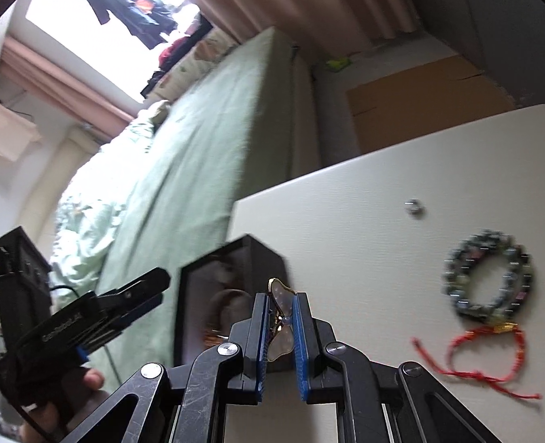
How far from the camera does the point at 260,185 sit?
1.581 feet

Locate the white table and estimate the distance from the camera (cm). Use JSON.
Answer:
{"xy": [356, 235], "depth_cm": 22.3}

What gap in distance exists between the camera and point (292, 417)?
0.17 meters

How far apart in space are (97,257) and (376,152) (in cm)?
97.6

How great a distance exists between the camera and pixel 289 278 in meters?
0.25

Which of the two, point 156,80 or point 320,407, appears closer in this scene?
point 320,407

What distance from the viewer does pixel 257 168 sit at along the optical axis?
49.4cm

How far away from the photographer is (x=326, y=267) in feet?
0.74

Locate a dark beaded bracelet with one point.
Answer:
[487, 280]

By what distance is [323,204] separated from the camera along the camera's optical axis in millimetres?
266

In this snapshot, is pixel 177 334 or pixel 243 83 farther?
pixel 243 83

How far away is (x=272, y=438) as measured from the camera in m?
0.16

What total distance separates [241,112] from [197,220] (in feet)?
1.06

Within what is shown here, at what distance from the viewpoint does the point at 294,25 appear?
111.1cm

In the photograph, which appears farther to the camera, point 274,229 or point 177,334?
point 274,229

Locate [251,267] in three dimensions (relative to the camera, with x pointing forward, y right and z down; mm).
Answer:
(206, -18, 38)

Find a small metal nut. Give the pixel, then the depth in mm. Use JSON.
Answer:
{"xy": [412, 206], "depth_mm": 198}

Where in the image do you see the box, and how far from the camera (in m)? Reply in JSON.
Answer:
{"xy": [267, 259], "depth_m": 0.233}

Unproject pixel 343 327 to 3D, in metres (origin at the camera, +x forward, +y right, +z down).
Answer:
(0.187, 0.058, 0.087)

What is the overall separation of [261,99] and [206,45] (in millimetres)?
1170

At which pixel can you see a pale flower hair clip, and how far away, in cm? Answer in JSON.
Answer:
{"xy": [282, 296], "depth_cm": 12.5}

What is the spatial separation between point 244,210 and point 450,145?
27.5 cm

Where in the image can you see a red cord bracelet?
(485,344)
